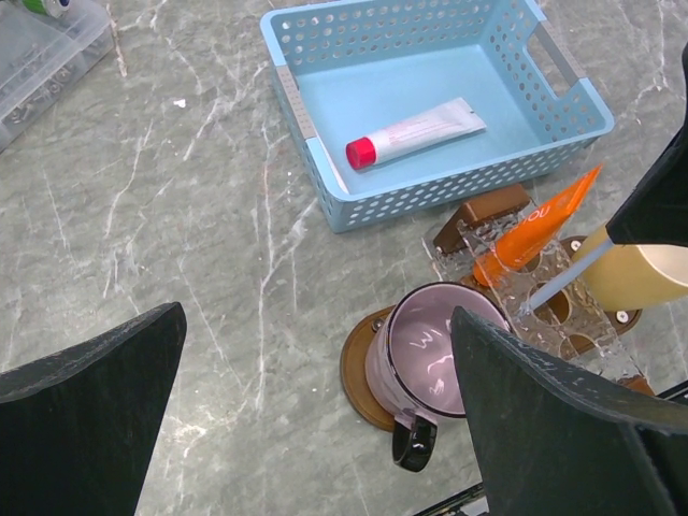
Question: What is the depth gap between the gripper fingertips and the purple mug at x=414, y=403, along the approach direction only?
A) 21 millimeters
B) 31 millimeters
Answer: B

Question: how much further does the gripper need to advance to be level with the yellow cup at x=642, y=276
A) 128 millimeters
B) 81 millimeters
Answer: A

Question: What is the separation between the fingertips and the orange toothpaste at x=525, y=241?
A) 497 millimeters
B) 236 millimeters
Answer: B

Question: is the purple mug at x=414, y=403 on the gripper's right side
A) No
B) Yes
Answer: B

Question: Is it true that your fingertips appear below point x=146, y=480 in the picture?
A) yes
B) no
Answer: B

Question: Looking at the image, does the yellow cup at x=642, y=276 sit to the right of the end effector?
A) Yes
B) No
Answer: A

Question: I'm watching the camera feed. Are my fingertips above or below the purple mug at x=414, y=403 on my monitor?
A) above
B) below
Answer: A

